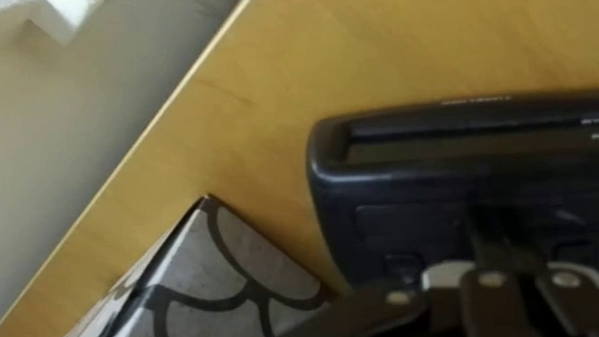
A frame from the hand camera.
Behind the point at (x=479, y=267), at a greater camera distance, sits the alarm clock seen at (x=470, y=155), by 3.9 cm.
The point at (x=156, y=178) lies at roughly 22.4 cm from the camera.
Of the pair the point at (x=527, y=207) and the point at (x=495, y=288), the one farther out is the point at (x=527, y=207).
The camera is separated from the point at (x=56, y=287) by 25.1 cm.
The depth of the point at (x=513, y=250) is 13.9 cm.
